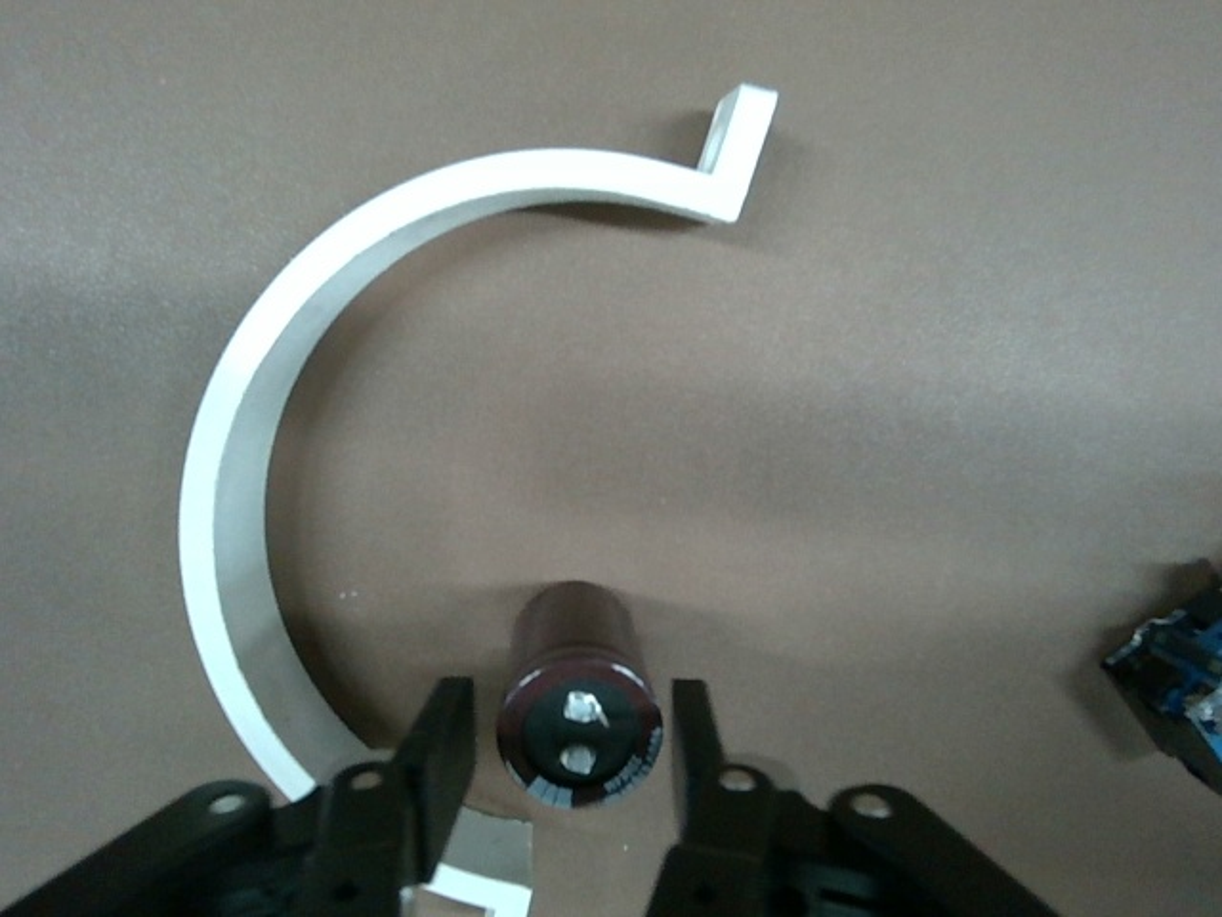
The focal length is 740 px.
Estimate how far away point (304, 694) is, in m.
0.16
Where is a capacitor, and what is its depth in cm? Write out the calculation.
Location: (579, 725)
Endpoints: (499, 719), (645, 672)
Size in pixels = √((645 - 499)² + (719 - 672)²) = 153 px
Real size ≈ 2.7 cm
Depth = focal length · real size / size in pixels = 740 · 2.7 / 153 = 13.1 cm
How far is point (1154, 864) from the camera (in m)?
0.20
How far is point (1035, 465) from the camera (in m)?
0.18
